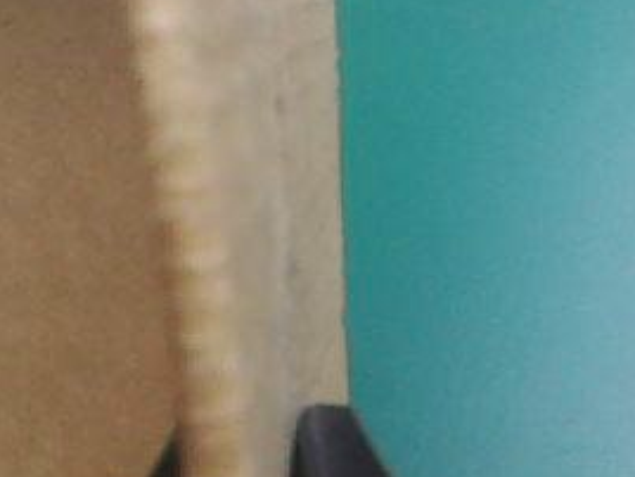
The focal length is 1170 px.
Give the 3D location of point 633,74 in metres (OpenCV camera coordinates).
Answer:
(0.132, -0.069, 0.495)

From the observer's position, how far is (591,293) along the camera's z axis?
0.449m

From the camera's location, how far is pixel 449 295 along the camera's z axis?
18.18 inches

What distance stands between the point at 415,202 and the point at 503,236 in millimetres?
40

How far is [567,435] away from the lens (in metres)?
0.423

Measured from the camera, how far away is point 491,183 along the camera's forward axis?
0.484 meters

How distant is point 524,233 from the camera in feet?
1.535

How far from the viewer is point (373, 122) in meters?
0.513

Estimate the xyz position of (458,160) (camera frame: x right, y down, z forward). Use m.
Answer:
(0.059, -0.033, 0.493)

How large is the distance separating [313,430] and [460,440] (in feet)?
1.078

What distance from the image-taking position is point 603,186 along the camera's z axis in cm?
47.2

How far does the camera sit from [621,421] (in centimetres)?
42.1

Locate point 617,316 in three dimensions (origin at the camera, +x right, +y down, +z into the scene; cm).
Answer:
(11.0, 2.9, 44.2)

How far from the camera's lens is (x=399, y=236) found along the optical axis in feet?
1.576
